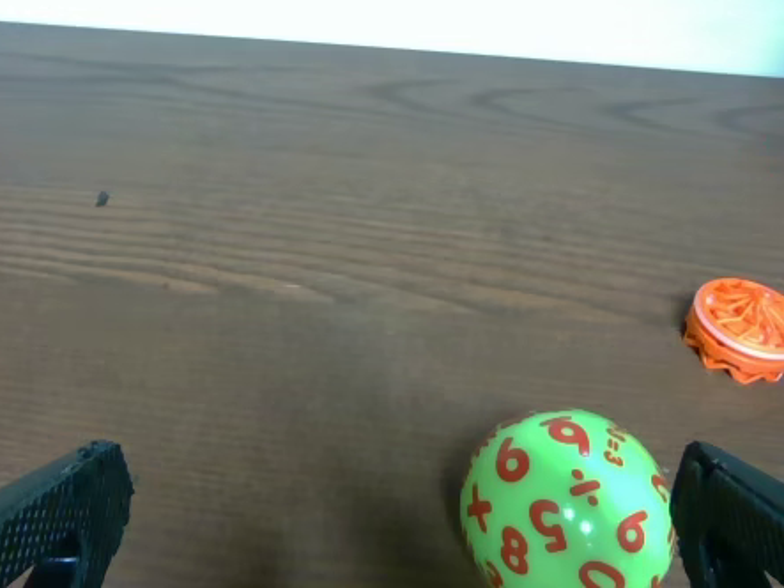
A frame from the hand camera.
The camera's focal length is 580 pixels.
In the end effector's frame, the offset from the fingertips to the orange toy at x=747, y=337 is 16.3 cm right, 7.1 cm down and 15.1 cm forward.
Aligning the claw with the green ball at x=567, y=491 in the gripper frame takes 4.9 cm right and 5.2 cm down.
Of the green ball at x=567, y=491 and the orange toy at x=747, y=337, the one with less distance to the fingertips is the green ball.
